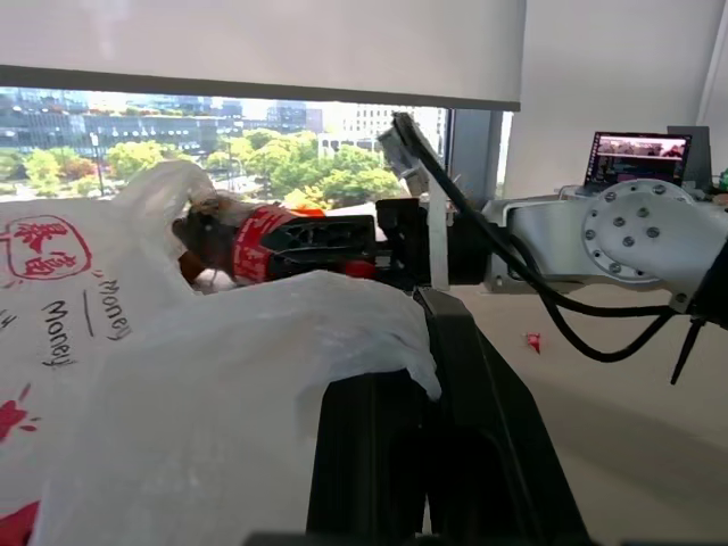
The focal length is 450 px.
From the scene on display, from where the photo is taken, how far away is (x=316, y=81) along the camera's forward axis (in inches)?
31.05

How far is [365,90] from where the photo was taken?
847 mm

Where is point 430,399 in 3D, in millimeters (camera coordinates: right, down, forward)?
(9, 18, 65)

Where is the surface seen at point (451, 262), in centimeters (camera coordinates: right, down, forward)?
(5.0, -0.7, 26.7)

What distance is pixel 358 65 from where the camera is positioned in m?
0.83

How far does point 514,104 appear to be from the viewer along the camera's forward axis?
107.4 cm

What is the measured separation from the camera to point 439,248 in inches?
10.08

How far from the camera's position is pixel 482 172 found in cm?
115.4

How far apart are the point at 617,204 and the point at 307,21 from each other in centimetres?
68.6

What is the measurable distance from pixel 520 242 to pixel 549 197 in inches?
1.60

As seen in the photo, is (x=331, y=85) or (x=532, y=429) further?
(x=331, y=85)

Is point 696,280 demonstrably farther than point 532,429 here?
Yes

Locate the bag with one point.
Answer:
(171, 398)

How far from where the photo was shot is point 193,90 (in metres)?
0.67

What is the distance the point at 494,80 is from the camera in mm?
1018

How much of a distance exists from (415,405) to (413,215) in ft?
0.69

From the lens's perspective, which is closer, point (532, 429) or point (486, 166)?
point (532, 429)

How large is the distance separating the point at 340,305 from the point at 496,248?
0.611 ft
